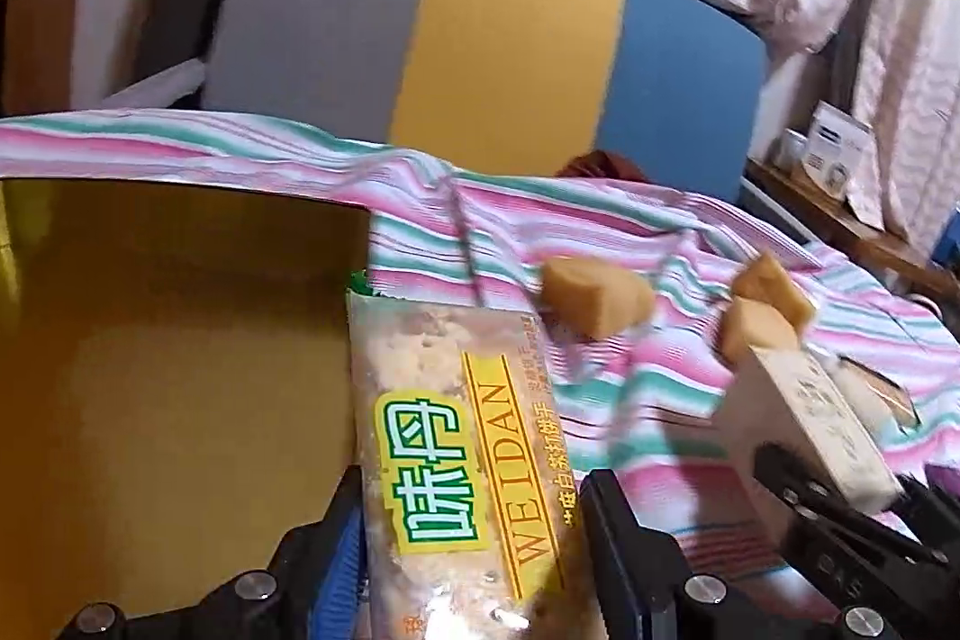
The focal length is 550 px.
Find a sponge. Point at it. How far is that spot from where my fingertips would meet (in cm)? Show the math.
Where the fingertips would meet: pixel (475, 479), depth ~ 13.1 cm
Sponge: pixel (593, 296), depth ~ 33.5 cm
Ahead = object depth - fingertip depth = 33.5 - 13.1 = 20.4 cm
Right of the fingertips ~ 7.3 cm
Down from the fingertips ~ -5.9 cm
Distance = sqrt(ahead**2 + right**2 + down**2) = sqrt(20.4**2 + 7.3**2 + (-5.9)**2) = 22.5 cm
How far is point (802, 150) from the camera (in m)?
1.203
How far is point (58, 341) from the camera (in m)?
0.229
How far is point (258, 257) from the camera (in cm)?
31.6
